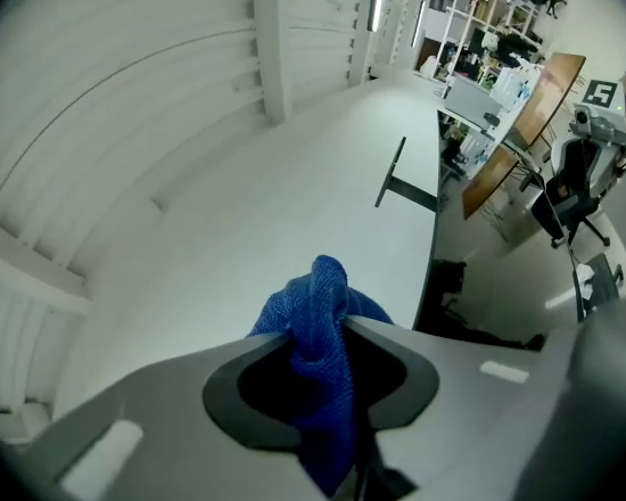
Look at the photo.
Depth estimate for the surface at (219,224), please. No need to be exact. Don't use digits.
Seventy-eight centimetres.
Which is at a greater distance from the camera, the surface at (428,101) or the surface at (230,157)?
The surface at (428,101).
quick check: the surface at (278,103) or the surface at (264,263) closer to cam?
The surface at (264,263).
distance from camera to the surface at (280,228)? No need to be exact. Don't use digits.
Eighty centimetres.
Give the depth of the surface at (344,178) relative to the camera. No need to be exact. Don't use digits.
Ninety-four centimetres.
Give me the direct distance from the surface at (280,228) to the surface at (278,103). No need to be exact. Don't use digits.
One hundred three centimetres.
